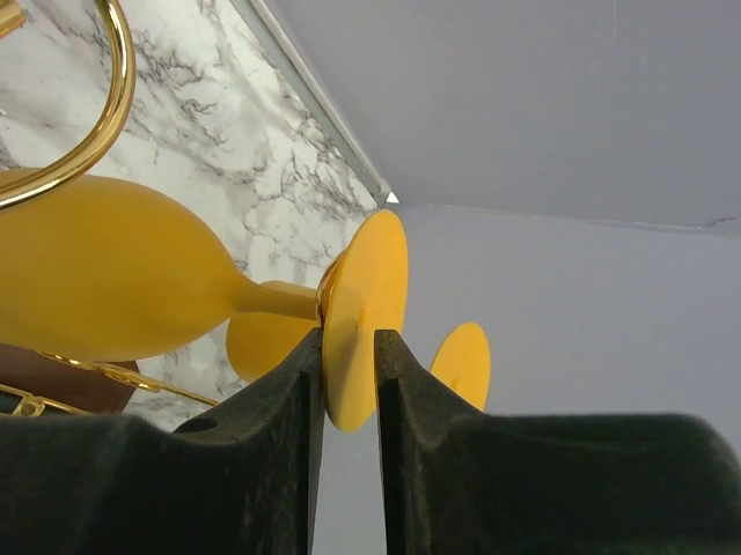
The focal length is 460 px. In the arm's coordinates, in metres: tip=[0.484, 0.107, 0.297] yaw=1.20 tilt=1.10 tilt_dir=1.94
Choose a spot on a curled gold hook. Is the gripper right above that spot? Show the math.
Curled gold hook: at (81, 158)
Going straight down, the gripper lands at: (351, 335)
Offset right in the picture ≈ -0.068 m
Offset up in the picture ≈ 0.055 m
Picture right, in the arm's axes = (cos(yaw), sin(yaw)) = (cos(1.20), sin(1.20)) = (0.362, 0.932)
Picture up, in the arm's axes = (-sin(yaw), cos(yaw)) = (-0.932, 0.362)
Move = offset right · picture right + offset up · picture up = -0.068 · (0.362, 0.932) + 0.055 · (-0.932, 0.362) = (-0.076, -0.043) m
Goal = tip + move = (0.484, 0.107) + (-0.076, -0.043) = (0.408, 0.064) m
Length of the move = √((-0.076)² + (-0.043)²) = 0.087 m
Lined up (within 0.02 m)? 0.087 ≥ 0.02, so no
